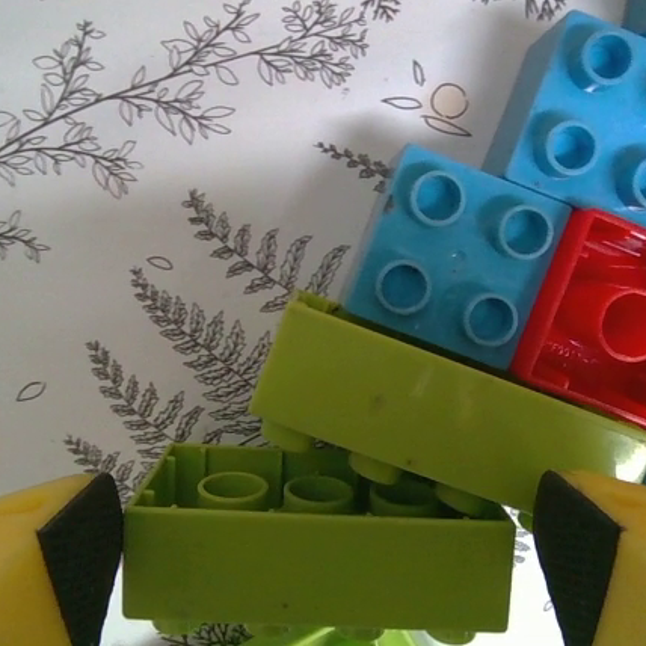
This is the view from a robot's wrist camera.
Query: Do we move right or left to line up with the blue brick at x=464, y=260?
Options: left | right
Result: right
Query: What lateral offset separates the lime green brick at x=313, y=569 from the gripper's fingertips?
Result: 0.1 inches left
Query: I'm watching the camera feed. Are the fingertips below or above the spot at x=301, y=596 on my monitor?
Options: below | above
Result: above
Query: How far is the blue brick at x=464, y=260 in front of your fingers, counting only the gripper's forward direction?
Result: 0.9 inches
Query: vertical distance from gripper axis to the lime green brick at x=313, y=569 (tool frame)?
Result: 0.4 inches down
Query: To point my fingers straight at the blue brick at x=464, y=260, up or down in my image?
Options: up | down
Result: up
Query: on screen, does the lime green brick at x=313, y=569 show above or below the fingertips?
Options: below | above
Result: below
